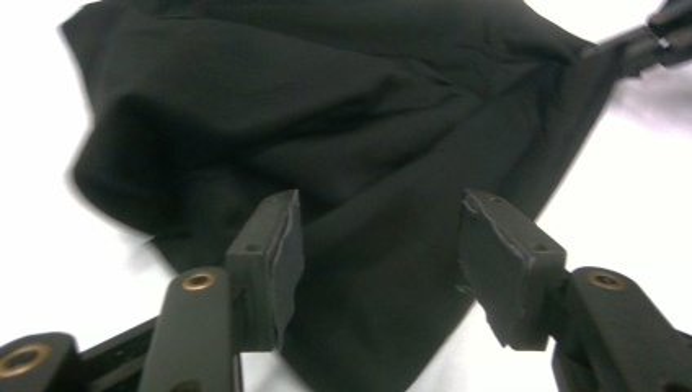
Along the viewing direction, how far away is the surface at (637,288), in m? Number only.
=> 0.064
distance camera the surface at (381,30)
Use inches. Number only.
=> 8.9
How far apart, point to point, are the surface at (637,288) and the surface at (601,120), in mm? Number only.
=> 225
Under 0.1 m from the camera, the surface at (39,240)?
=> Nope.
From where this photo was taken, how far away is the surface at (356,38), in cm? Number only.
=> 22.1
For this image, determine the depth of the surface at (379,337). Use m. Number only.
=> 0.123
